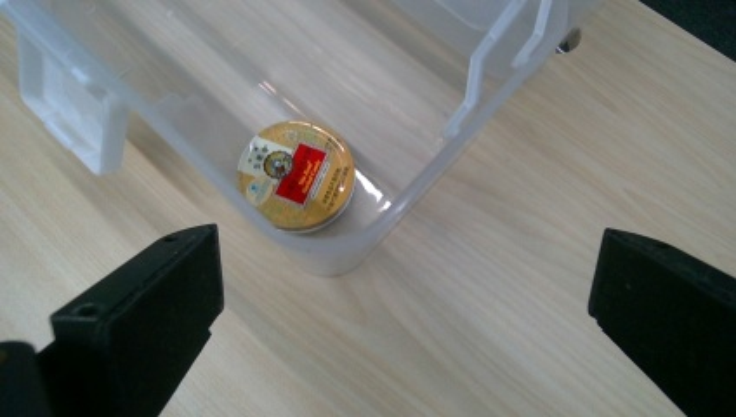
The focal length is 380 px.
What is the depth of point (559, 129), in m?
0.280
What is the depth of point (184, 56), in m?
0.275
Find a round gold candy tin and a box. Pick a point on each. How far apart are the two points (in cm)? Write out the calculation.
Round gold candy tin: pixel (297, 164), depth ≈ 23.5 cm
Box: pixel (396, 72), depth ≈ 28.4 cm
Gap across the image ≈ 10.0 cm
Depth gap = 28.4 - 23.5 = 4.9 cm
Straight-line distance = √(gap across the image² + depth gap²) = √(10.0² + 4.9²) = 11.1 cm
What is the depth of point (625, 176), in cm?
27.2
